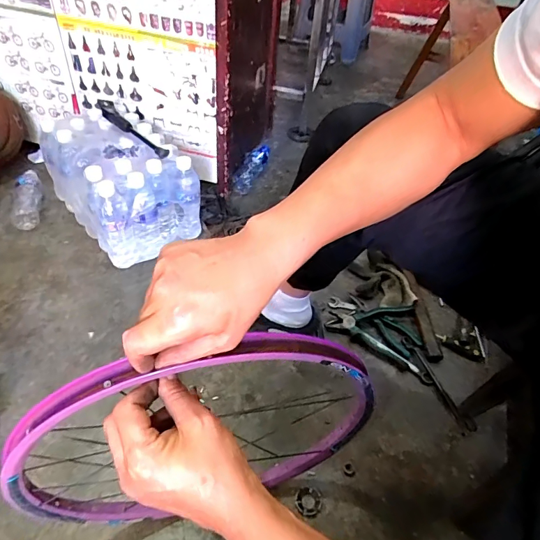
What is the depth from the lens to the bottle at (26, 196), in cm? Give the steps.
Edges: (31, 169), (24, 230)
Real size across the view ≈ 15.9 cm
Apparent size = √((31 − 24)² + (230 − 169)²) = 61 px
Focal length ≈ 410 px
Distance = focal length × real size ÷ apparent size = 410 × 15.9 ÷ 61 = 106.9 cm
